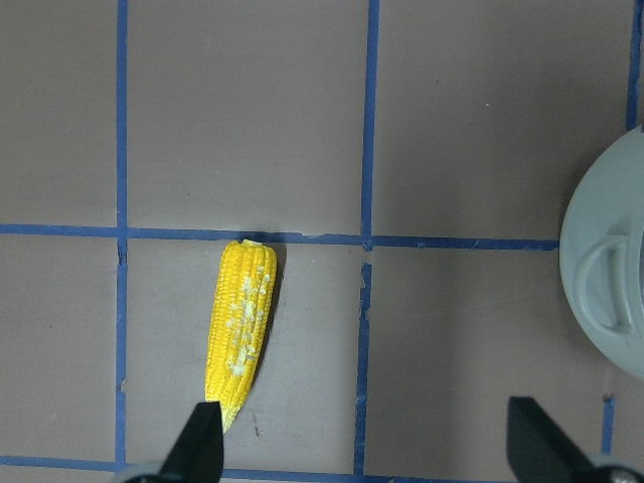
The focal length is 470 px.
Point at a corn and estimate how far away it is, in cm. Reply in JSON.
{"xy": [249, 264], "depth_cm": 40.8}
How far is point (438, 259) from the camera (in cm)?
44.5
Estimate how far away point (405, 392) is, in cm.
45.4
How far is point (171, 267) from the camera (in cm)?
45.6
